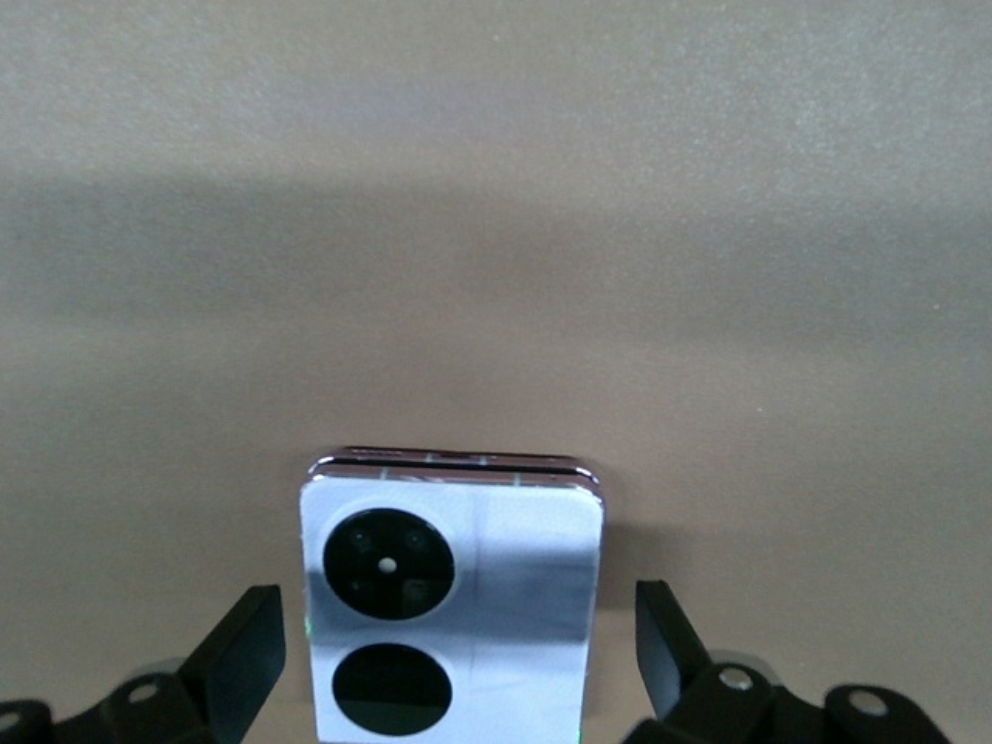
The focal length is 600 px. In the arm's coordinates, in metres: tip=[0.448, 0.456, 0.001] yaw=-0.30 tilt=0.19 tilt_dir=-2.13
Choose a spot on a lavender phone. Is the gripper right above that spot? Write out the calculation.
Lavender phone: at (448, 595)
Where the gripper would land: (460, 592)
Offset right in the image ≈ -0.001 m
Offset up in the image ≈ 0.012 m
Image right, in the arm's axes = (cos(yaw), sin(yaw)) = (cos(-0.30), sin(-0.30)) = (0.955, -0.296)
Image up, in the arm's axes = (-sin(yaw), cos(yaw)) = (0.296, 0.955)
Move = offset right × image right + offset up × image up = -0.001 × (0.955, -0.296) + 0.012 × (0.296, 0.955) = (0.003, 0.012) m
Target = tip + move = (0.448, 0.456) + (0.003, 0.012) = (0.451, 0.468) m
Length of the move = √(0.003² + 0.012²) = 0.012 m
Lined up (within 0.02 m)? 0.012 < 0.02, so yes
